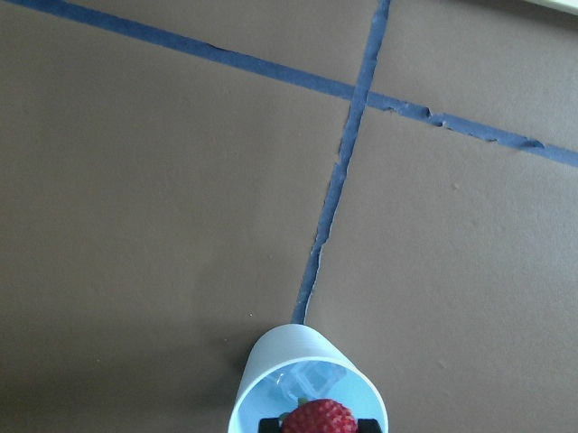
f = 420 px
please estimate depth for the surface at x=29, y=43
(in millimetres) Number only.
253

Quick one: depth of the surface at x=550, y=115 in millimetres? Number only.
288

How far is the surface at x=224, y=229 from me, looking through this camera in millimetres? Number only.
272

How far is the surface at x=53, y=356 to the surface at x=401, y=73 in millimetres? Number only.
290

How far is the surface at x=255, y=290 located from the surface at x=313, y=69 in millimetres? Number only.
149

